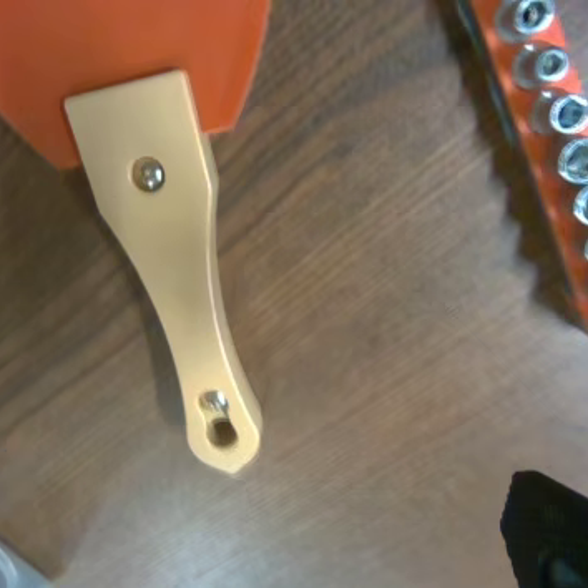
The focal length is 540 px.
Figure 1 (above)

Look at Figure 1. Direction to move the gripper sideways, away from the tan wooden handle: right.
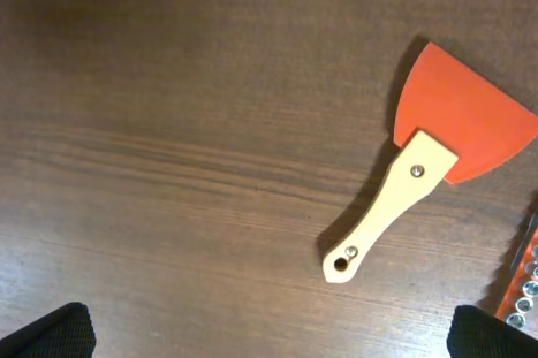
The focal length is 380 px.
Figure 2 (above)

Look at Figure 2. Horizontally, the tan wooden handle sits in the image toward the right.
